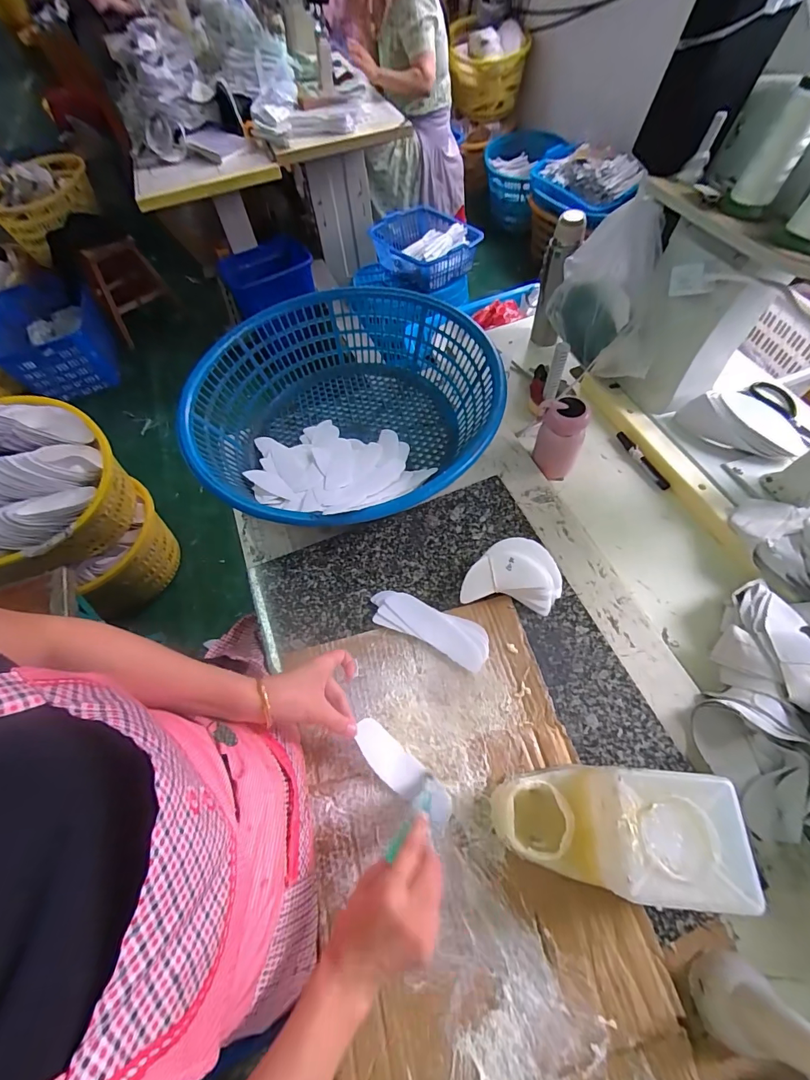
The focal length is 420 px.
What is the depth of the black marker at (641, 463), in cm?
77.7
